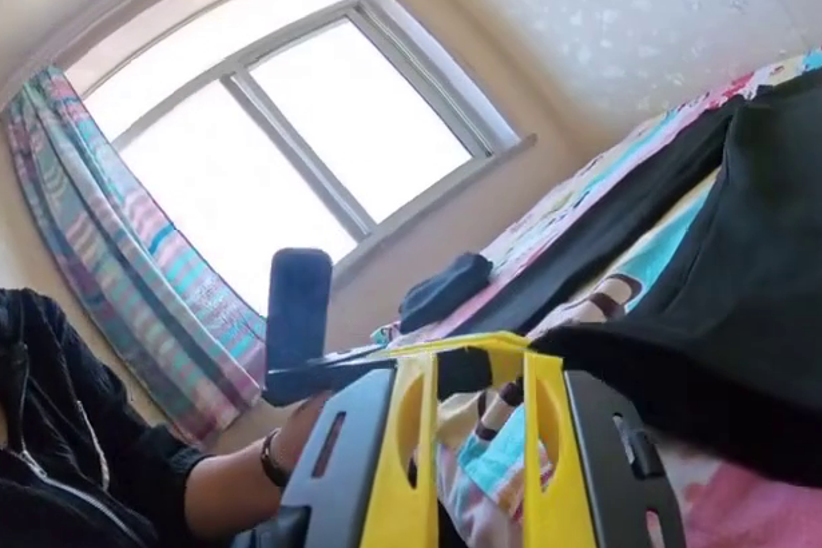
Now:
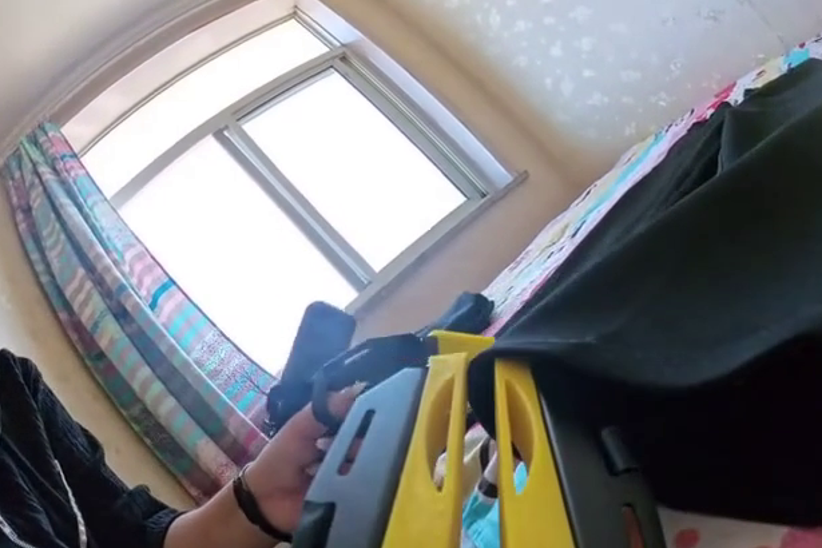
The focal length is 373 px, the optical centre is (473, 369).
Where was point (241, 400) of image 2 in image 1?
[236, 345]
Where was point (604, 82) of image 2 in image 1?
[622, 55]
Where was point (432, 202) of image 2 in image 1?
[438, 158]
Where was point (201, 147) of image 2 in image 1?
[206, 92]
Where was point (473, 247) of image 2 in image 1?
[476, 207]
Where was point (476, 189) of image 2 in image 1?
[483, 148]
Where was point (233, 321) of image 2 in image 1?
[232, 266]
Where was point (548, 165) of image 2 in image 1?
[557, 130]
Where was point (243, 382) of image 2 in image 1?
[240, 327]
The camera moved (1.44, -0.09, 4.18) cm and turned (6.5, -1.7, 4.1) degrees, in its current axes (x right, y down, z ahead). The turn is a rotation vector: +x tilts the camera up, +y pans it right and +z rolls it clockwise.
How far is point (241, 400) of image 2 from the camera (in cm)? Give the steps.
Same point in image 1: (236, 345)
Lens distortion: too large to triangulate
Estimated depth ≈ 144.2 cm
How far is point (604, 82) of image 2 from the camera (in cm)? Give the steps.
Same point in image 1: (622, 55)
Lens distortion: too large to triangulate
Estimated depth ≈ 141.2 cm
